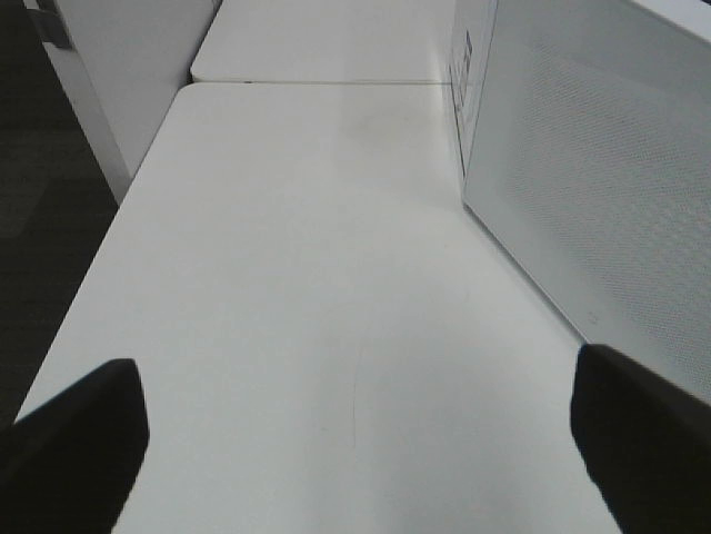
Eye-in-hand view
<question>I'd like to know which is nearer the camera: the spot at pixel (506, 39) or the spot at pixel (192, 268). Return JSON.</question>
<answer>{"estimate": "spot at pixel (506, 39)"}</answer>
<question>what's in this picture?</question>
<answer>a mostly empty white surface with a grey mesh-textured panel on the right, a dark area on the left and two dark gripper fingers at the bottom corners.</answer>
<question>Would you say the point seen at (600, 189) is behind the spot at pixel (70, 436), depth-wise, from the camera's view? Return JSON.</question>
<answer>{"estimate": true}</answer>
<question>Find the distance between the spot at pixel (544, 124) and the spot at pixel (506, 39). Report lengths in inches. Return JSON.</question>
<answer>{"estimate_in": 3}</answer>
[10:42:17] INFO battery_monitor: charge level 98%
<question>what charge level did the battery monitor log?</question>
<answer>98%</answer>
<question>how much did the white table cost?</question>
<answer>the photo can't tell you what it cost.</answer>
